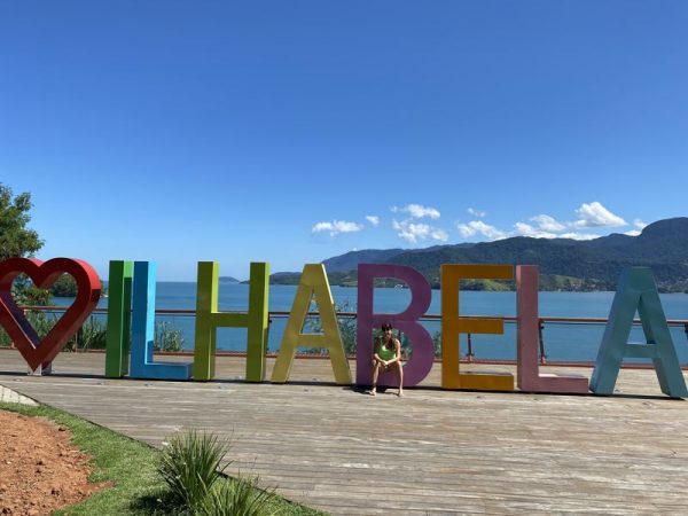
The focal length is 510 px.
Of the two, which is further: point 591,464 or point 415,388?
point 415,388

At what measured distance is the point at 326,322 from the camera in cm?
951

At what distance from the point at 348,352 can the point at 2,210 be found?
14753mm

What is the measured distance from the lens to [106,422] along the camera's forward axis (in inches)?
261

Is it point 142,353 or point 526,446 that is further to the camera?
point 142,353

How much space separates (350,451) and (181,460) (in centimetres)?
229

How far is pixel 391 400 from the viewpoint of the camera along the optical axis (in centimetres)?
841

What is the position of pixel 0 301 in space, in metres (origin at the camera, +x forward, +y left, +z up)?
(10.16, 6.89, -0.86)

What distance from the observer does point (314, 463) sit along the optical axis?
5.28 meters

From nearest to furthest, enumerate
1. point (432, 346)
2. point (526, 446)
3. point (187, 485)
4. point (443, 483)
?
1. point (187, 485)
2. point (443, 483)
3. point (526, 446)
4. point (432, 346)

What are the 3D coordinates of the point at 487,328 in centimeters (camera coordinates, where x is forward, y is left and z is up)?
(911, -259, -127)

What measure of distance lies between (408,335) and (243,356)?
584 centimetres

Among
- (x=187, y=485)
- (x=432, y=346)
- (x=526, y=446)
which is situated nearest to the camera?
(x=187, y=485)

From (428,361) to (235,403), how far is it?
11.4 feet

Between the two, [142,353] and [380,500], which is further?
[142,353]

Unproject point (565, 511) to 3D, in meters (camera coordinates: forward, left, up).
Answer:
(4.25, -1.86, -2.13)

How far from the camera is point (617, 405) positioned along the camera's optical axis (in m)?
8.38

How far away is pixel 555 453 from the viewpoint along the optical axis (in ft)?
19.1

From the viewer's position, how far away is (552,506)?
436cm

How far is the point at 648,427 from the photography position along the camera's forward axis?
278 inches

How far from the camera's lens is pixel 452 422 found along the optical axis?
707 centimetres

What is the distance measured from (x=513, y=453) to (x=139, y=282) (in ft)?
24.1

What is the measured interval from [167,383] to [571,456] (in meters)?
7.01
